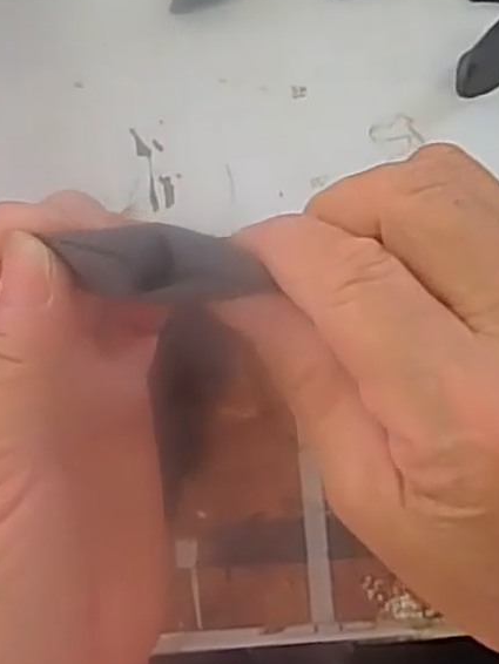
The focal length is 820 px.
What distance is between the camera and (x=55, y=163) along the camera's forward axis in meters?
0.439

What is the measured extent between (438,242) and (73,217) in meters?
0.078

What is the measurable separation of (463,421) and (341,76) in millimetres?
348

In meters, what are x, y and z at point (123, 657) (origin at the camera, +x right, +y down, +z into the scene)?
(-0.028, 0.070, 0.199)

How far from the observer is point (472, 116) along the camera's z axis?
1.458 feet

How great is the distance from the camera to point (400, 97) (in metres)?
0.447

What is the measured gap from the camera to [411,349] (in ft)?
0.483

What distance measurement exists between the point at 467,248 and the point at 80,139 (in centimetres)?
33.3

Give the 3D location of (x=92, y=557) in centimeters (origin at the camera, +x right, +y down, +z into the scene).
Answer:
(-3.4, 4.7, 18.8)

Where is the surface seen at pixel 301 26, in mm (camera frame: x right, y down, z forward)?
(30, -179, 455)

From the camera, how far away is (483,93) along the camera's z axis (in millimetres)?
442

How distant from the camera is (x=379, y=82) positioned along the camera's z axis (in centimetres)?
44.9

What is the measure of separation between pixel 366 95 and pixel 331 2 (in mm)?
63

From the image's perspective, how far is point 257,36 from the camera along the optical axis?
0.455 m

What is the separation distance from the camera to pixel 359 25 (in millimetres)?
455

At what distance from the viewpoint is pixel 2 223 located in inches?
6.89
